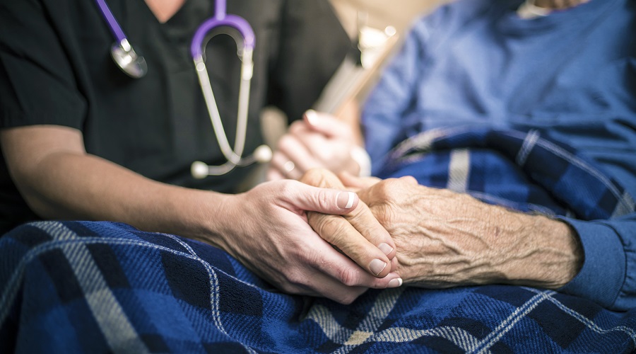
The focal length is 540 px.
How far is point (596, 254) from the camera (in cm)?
44.9
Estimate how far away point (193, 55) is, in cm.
58.2
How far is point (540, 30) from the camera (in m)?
0.640
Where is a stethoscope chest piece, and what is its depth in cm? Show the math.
Pixel: (128, 59)
Endpoints: (114, 44), (143, 76)
Apparent size = √((143 - 114)² + (76 - 44)²) = 43 px
True size ≈ 4.3 cm
Distance from the camera = focal length × true size / apparent size = 540 × 4.3 / 43 = 54.0 cm
